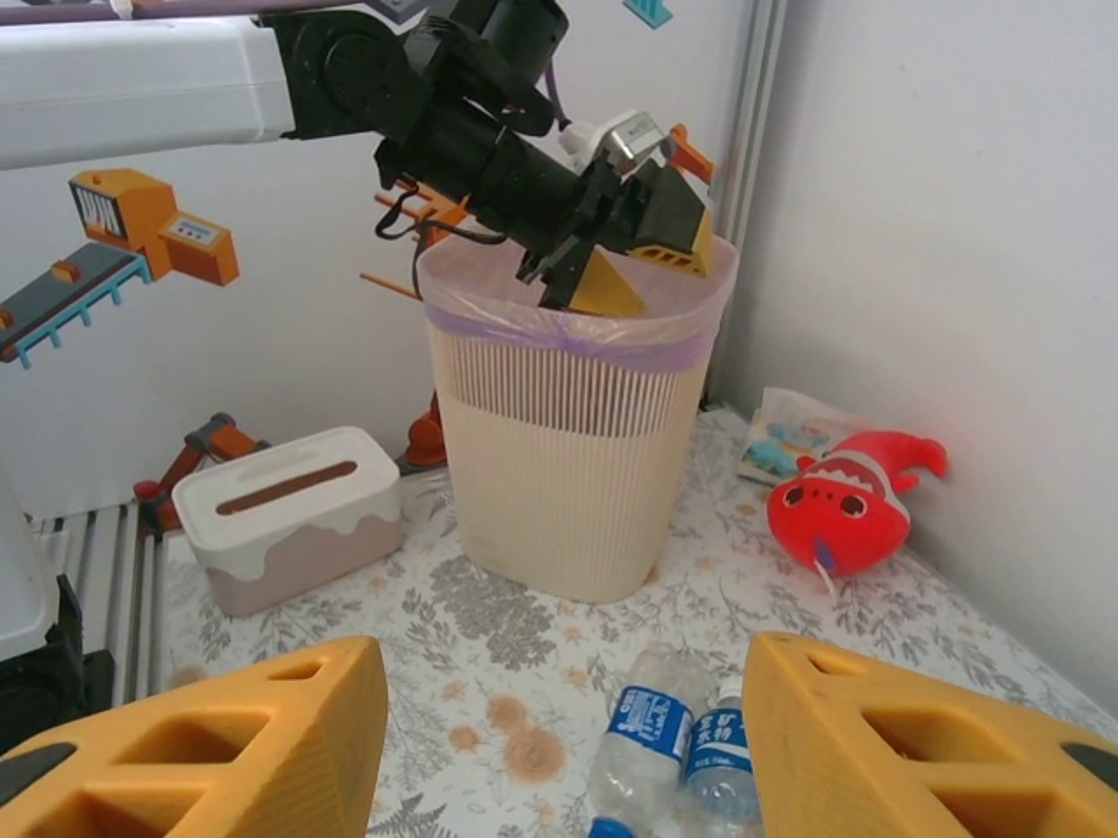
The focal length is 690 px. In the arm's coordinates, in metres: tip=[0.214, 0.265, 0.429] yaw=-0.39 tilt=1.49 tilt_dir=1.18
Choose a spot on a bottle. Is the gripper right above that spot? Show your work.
Bottle: at (634, 772)
Where the gripper would land: below the picture
Gap right in the picture ≈ 0.070 m
Gap up in the picture ≈ 0.215 m
Picture right, in the arm's axes = (cos(yaw), sin(yaw)) = (cos(-0.39), sin(-0.39)) = (0.925, -0.380)
Picture up, in the arm's axes = (-sin(yaw), cos(yaw)) = (0.380, 0.925)
Move = gap right · picture right + gap up · picture up = 0.070 · (0.925, -0.380) + 0.215 · (0.380, 0.925) = (0.146, 0.172) m
New position = tip + move = (0.214, 0.265) + (0.146, 0.172) = (0.360, 0.437) m
Length of the move = √(0.146² + 0.172²) = 0.226 m
Lined up (within 0.02 m)? 0.226 ≥ 0.02, so no
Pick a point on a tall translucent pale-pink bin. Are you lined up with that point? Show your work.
Tall translucent pale-pink bin: at (568, 409)
Where the gripper would land: below the picture
Gap right in the picture ≈ 0.013 m
Gap up in the picture ≈ 0.373 m
Picture right, in the arm's axes = (cos(yaw), sin(yaw)) = (cos(-0.39), sin(-0.39)) = (0.925, -0.380)
Picture up, in the arm's axes = (-sin(yaw), cos(yaw)) = (0.380, 0.925)
Move = gap right · picture right + gap up · picture up = 0.013 · (0.925, -0.380) + 0.373 · (0.380, 0.925) = (0.154, 0.340) m
New position = tip + move = (0.214, 0.265) + (0.154, 0.340) = (0.368, 0.605) m
Length of the move = √(0.154² + 0.340²) = 0.373 m
Lined up (within 0.02 m)? 0.373 ≥ 0.02, so no
